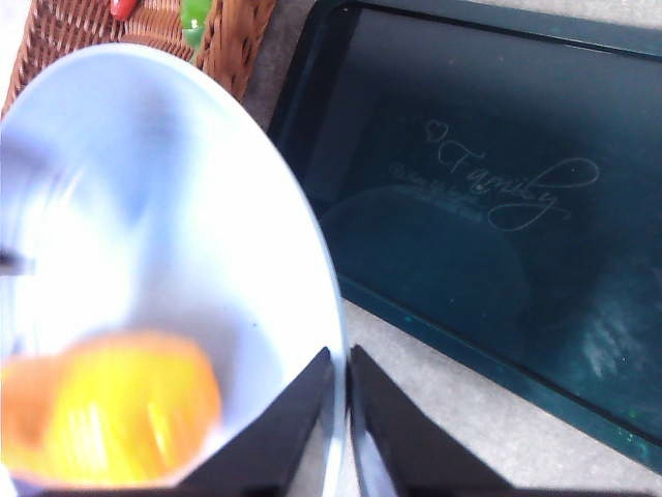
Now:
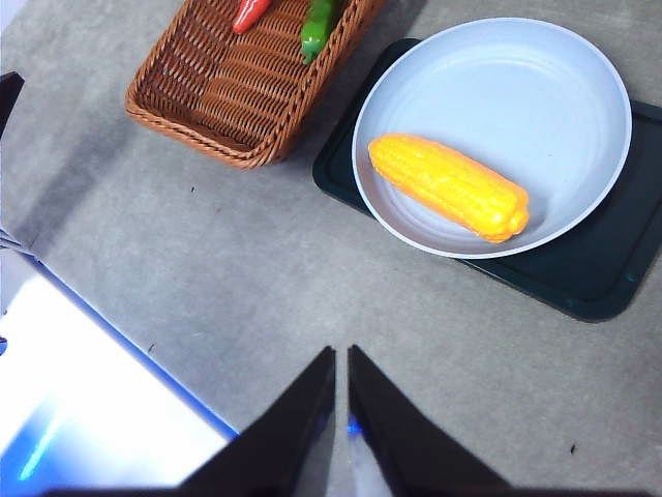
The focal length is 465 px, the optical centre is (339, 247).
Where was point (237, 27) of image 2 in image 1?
[115, 11]
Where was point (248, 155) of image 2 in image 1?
hidden
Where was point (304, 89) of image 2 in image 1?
hidden
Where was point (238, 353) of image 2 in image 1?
hidden
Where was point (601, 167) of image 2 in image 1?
out of view
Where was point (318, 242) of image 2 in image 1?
hidden
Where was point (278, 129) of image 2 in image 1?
hidden
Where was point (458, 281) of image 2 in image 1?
[461, 390]
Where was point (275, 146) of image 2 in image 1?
hidden
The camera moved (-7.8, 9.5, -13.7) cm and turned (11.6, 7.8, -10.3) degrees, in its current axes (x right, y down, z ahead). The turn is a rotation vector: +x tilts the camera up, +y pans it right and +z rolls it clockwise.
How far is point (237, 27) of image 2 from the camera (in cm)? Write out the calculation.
In image 1: (115, 11)
Lens distortion: small
Without the rotation = (115, 11) rotated by (-11.6, -7.8, 10.3) degrees = (94, 68)
Shift in x = 94 − 237 = -143 px
Pixels from centre = 94 − 339 = -245 px
Depth = (focal length × move right − pixels from centre × move ahead) ÷ shift = (465 × (-7.8) − (-245) × (-13.7)) ÷ (-143) = (-3627 − 3356.5) ÷ (-143) = -6983.5 ÷ (-143) = 48.8 cm
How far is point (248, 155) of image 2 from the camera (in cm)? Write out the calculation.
In image 1: hidden, so can't triangulate
Estimated depth ≈ 37.9 cm
